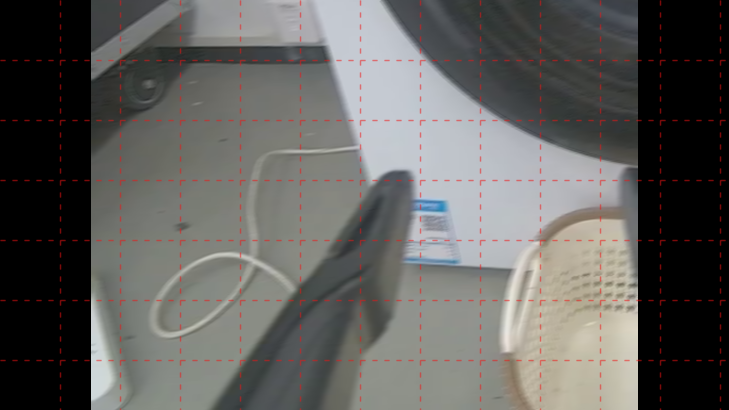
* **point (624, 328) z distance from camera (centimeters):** 54.4
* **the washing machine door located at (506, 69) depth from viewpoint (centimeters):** 39.2
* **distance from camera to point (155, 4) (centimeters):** 115.4
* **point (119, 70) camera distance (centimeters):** 118.1
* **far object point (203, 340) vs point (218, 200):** point (218, 200)
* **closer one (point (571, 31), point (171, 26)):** point (571, 31)
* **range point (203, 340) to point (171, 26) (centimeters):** 84.2
